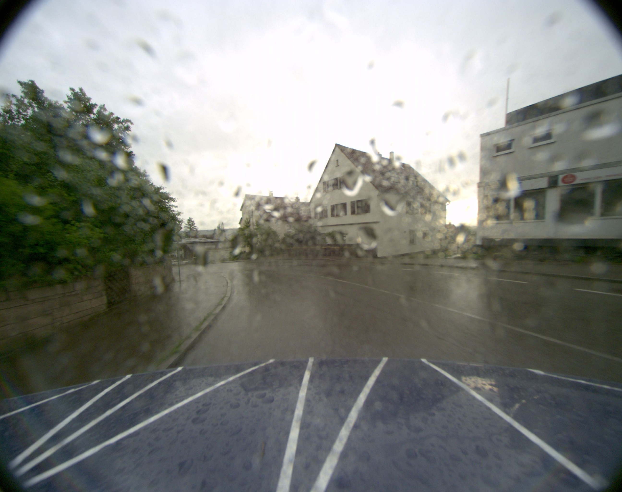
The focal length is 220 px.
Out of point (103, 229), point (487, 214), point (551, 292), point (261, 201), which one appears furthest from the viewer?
point (261, 201)

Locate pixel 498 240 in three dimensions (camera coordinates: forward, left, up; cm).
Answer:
(1221, -1041, 47)

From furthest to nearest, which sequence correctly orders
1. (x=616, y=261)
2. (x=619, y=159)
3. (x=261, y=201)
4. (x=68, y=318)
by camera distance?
(x=261, y=201), (x=619, y=159), (x=616, y=261), (x=68, y=318)

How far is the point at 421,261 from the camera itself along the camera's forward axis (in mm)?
12882

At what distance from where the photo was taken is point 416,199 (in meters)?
23.0

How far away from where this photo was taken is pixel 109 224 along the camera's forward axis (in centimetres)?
723

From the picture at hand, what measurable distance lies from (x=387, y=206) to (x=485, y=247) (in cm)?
879

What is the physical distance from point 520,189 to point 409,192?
37.7 feet

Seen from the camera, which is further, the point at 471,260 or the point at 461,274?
the point at 471,260

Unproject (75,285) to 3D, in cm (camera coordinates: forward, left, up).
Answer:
(460, 498, -78)

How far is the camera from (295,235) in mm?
24584

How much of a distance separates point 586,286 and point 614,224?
615cm

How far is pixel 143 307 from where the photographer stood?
6.70 m

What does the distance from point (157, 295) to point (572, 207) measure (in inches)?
724

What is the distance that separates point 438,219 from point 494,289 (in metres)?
15.7

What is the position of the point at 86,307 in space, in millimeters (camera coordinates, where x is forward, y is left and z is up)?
(4791, 4962, -1296)

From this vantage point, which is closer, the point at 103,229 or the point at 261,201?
the point at 103,229

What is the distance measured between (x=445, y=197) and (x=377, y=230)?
13.8 metres

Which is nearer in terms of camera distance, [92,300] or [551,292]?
[92,300]

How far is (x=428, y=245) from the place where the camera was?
25.0m

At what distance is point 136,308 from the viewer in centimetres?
646

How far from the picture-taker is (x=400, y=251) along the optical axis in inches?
849

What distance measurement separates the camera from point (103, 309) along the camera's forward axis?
208 inches
